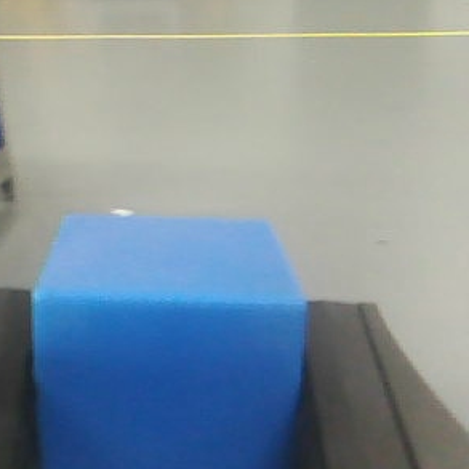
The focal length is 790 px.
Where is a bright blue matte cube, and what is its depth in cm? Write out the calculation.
Location: (170, 320)
Edge pixels: (36, 372), (300, 377)
Size in the image = sqrt((300 - 36)^2 + (377 - 372)^2) = 264 px
Real size ≈ 3.3 cm
Distance = focal length * real size / size in the image = 790 * 3.3 / 264 = 9.9 cm
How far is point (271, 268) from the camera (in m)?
0.10
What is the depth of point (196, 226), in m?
0.12
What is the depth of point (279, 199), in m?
2.30
